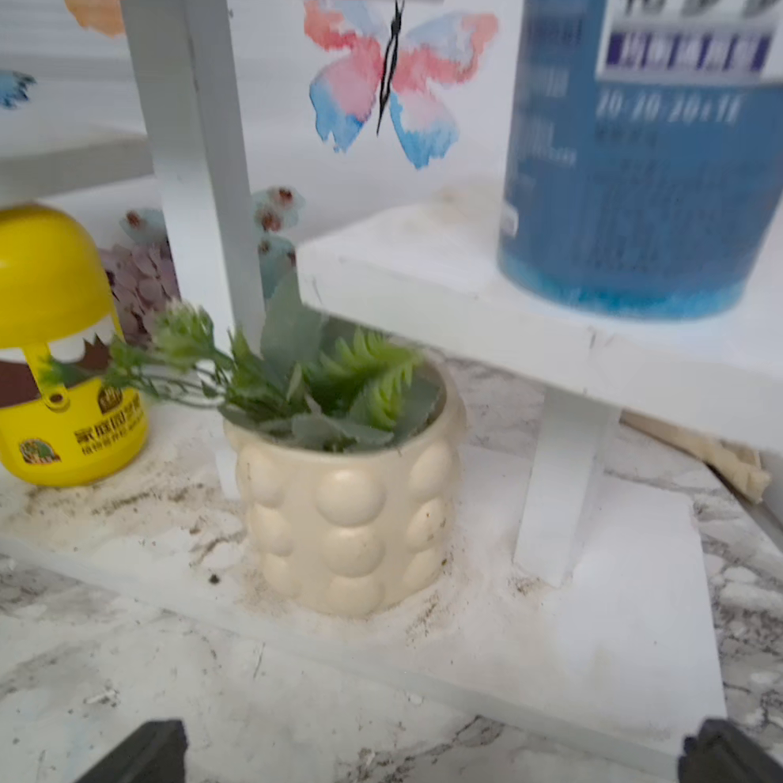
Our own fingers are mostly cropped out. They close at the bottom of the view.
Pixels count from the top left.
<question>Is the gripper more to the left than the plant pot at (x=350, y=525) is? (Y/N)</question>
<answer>N</answer>
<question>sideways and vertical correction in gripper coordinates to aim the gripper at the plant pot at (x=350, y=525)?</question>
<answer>2.8 cm left, 2.3 cm down</answer>
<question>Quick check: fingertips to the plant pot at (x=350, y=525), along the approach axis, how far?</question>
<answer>approximately 10.3 cm</answer>
